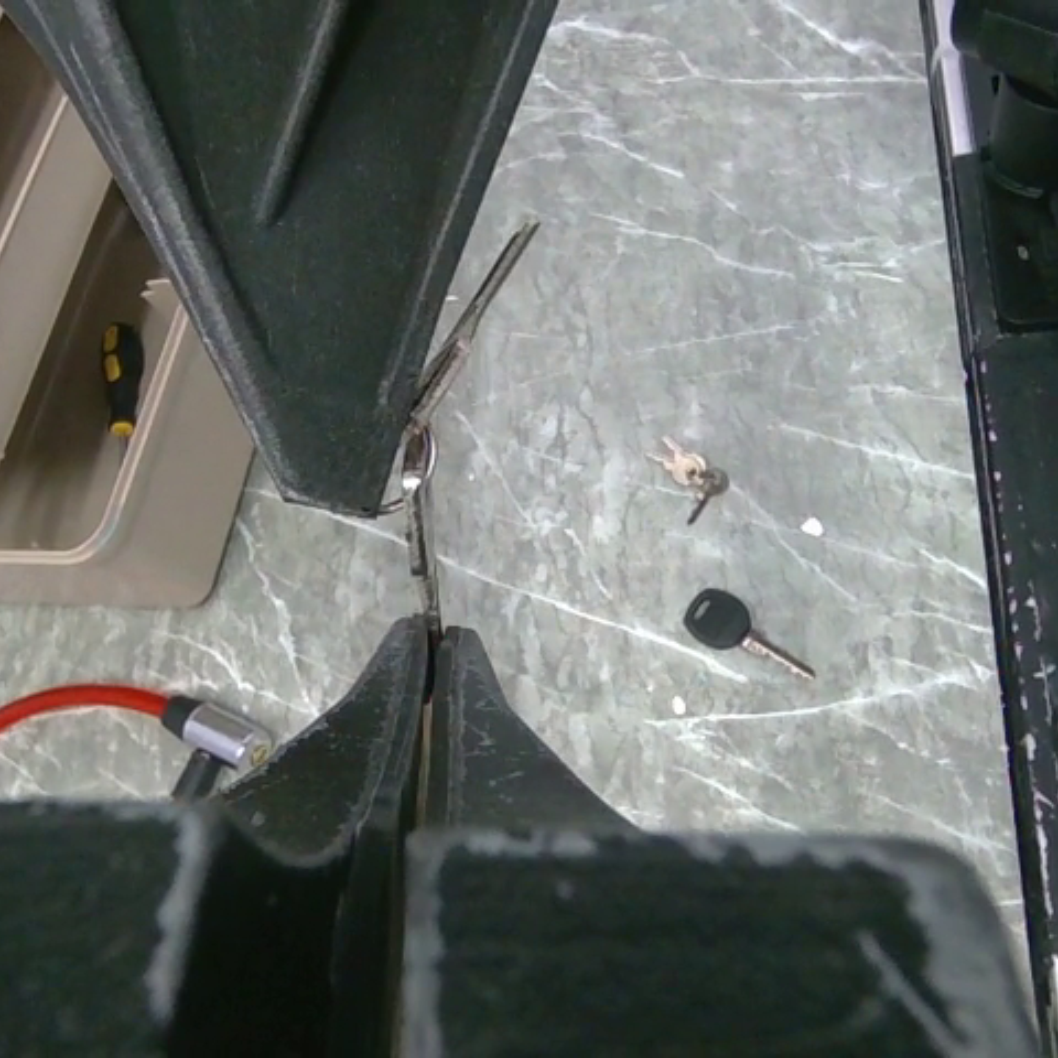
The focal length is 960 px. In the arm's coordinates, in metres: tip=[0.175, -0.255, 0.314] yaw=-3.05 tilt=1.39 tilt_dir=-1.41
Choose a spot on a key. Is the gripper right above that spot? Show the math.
Key: at (721, 629)
Where the gripper would land: (713, 896)
Offset right in the image ≈ 0.016 m
Offset up in the image ≈ 0.116 m
Image right, in the arm's axes = (cos(yaw), sin(yaw)) = (cos(-3.05), sin(-3.05)) = (-0.996, -0.091)
Image up, in the arm's axes = (-sin(yaw), cos(yaw)) = (0.091, -0.996)
Move = offset right · image right + offset up · image up = 0.016 · (-0.996, -0.091) + 0.116 · (0.091, -0.996) = (-0.005, -0.117) m
Goal = tip + move = (0.175, -0.255) + (-0.005, -0.117) = (0.170, -0.372) m
Length of the move = √((-0.005)² + (-0.117)²) = 0.117 m
Lined up (within 0.02 m)? 0.117 ≥ 0.02, so no
